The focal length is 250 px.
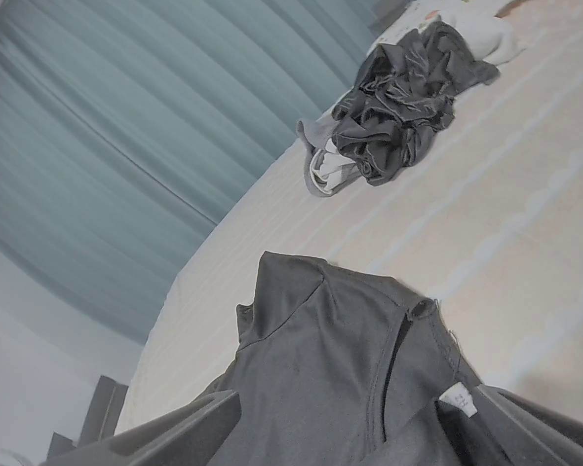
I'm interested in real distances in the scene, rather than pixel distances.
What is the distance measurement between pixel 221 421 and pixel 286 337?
0.198m

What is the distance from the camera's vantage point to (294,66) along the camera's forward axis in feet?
4.329

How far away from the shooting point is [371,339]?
180mm

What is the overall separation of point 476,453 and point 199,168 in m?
1.700

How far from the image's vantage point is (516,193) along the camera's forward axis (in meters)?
0.153

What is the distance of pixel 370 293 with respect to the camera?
0.205 meters

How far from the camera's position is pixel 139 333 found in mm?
2210

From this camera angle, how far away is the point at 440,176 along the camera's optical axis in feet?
0.792

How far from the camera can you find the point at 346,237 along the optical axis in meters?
0.310

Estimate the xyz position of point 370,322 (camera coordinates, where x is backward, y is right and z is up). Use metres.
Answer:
(-0.191, 0.062, -0.072)

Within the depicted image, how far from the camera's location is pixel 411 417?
11.4 cm

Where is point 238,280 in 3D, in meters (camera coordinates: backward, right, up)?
(-0.539, -0.113, -0.097)

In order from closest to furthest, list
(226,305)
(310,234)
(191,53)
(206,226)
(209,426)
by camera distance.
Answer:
1. (209,426)
2. (310,234)
3. (226,305)
4. (191,53)
5. (206,226)

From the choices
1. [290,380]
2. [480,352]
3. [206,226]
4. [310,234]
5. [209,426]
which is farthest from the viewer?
[206,226]

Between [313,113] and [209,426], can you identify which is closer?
[209,426]

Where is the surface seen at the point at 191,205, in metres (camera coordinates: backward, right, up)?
(-1.668, -0.649, 0.184)

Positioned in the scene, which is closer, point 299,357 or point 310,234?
point 299,357

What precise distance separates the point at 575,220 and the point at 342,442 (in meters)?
0.224

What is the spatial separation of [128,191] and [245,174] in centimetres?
78.2

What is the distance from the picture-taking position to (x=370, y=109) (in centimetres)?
30.4

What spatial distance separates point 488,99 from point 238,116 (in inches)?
54.67

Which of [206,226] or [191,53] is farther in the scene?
[206,226]

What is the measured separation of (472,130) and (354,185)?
0.189 m
